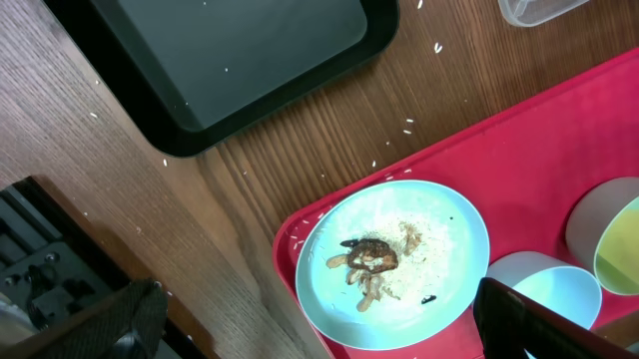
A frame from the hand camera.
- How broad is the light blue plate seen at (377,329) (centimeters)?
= 18.4
